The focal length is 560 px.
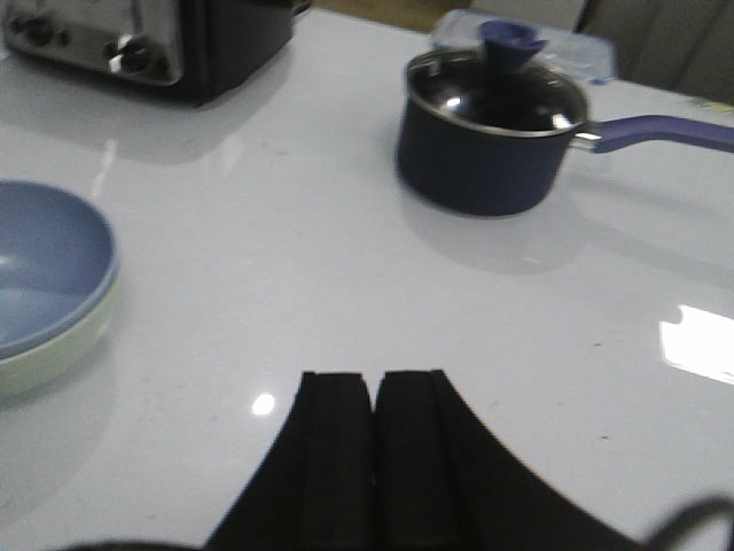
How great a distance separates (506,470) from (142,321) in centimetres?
34.8

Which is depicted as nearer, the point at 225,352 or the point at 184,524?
the point at 184,524

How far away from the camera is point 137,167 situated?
20.58 inches

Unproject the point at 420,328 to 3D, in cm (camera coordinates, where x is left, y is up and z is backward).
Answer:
(-4.2, -4.9, -41.2)

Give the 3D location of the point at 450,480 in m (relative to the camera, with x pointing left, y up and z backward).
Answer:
(-0.013, -0.033, -0.085)

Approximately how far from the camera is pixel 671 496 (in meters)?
0.34

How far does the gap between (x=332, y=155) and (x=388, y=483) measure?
20.29 inches

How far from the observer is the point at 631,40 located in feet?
4.59

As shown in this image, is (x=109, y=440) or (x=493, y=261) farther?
(x=493, y=261)

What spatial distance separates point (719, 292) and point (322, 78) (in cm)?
49.2

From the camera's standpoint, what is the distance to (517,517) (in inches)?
2.90

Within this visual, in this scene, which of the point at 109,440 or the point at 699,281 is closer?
the point at 109,440

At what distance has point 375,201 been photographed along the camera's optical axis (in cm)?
52.6

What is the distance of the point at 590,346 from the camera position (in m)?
0.42

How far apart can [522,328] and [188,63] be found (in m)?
0.41

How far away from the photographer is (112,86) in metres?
0.62

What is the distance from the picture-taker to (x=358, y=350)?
1.278ft

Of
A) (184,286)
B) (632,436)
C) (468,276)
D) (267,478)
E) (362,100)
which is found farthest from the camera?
(362,100)

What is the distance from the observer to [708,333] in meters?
0.45

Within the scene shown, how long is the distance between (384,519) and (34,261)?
36.7cm

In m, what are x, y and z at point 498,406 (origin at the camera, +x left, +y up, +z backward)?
(-0.088, -0.094, -0.369)

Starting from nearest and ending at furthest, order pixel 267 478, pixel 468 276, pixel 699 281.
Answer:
pixel 267 478 → pixel 468 276 → pixel 699 281

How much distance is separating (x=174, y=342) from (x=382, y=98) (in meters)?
0.43
